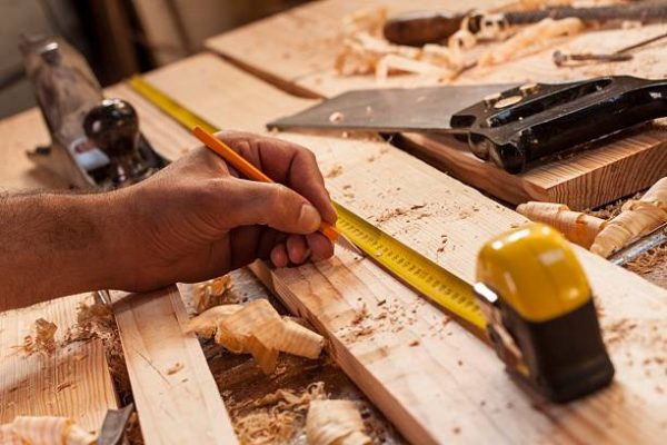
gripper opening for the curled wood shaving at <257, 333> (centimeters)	3.4
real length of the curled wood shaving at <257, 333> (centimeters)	7.7
